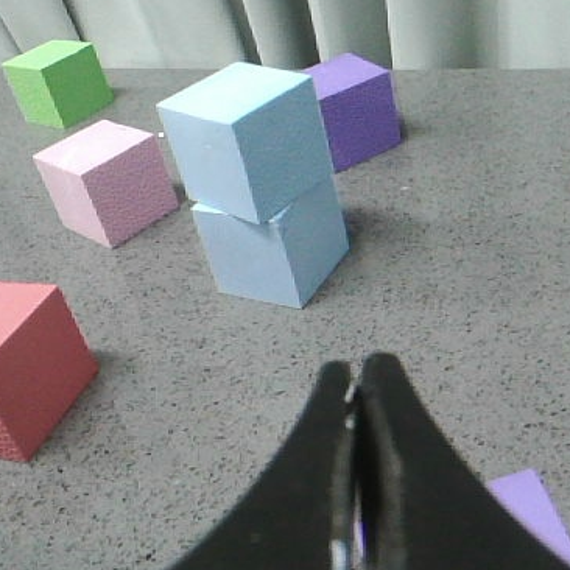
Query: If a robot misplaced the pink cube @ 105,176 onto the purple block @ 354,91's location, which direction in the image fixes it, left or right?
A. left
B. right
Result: A
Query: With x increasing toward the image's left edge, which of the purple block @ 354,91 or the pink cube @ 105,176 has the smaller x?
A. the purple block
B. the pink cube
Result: A
